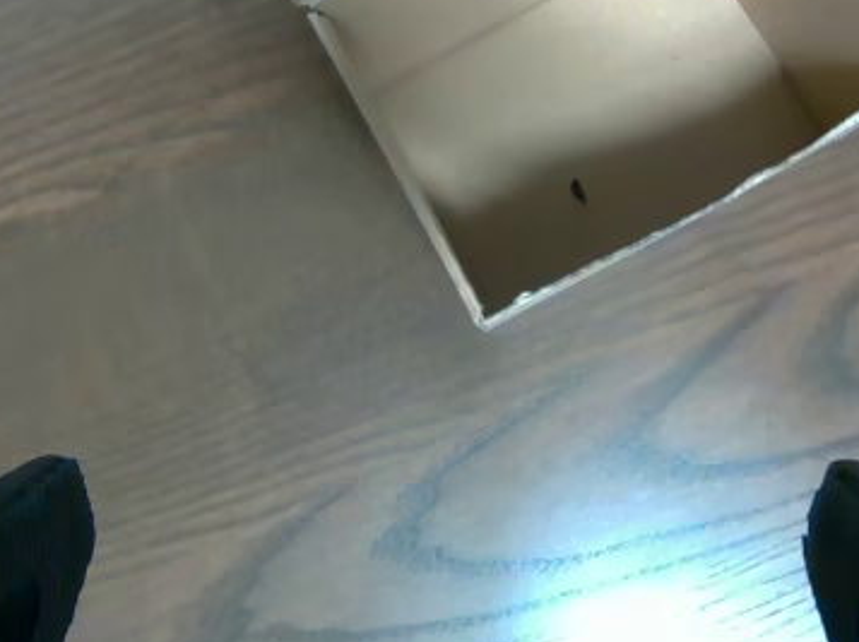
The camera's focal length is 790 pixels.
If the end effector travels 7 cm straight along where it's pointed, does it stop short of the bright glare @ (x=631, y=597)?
yes

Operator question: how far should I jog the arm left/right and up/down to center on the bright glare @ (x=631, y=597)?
right: 8.4 cm, then down: 22.6 cm

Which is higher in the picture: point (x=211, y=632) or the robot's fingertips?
the robot's fingertips

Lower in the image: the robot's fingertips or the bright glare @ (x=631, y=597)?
the bright glare @ (x=631, y=597)

